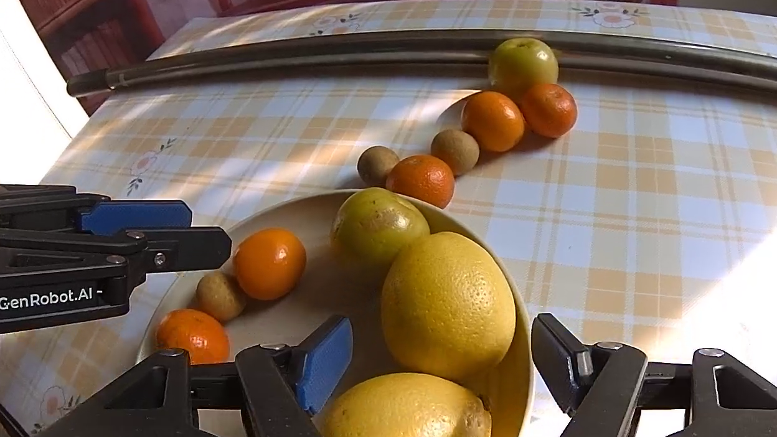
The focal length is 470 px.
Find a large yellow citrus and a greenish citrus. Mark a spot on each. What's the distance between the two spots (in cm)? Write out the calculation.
Large yellow citrus: pixel (448, 302), depth ≈ 16.7 cm
Greenish citrus: pixel (376, 228), depth ≈ 20.4 cm
Offset across the image ≈ 4.0 cm
Depth offset = 20.4 - 16.7 = 3.7 cm
Distance = √(offset across the image² + depth offset²) = √(4.0² + 3.7²) = 5.4 cm
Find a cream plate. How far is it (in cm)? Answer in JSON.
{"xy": [277, 215], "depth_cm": 25.0}
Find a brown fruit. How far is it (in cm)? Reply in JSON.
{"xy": [221, 296], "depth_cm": 22.0}
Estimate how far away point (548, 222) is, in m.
0.25
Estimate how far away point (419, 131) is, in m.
0.32
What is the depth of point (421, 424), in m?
0.14
